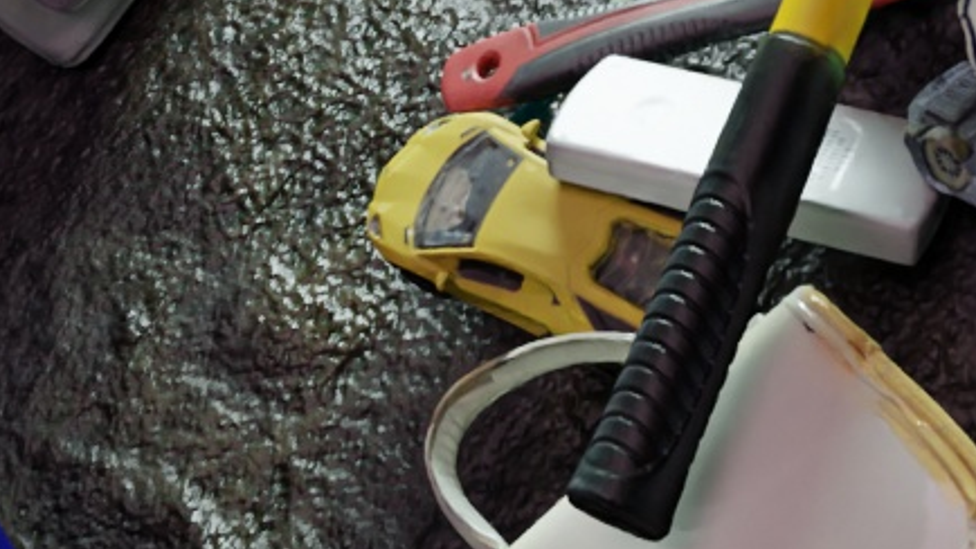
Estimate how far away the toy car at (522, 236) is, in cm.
71.6
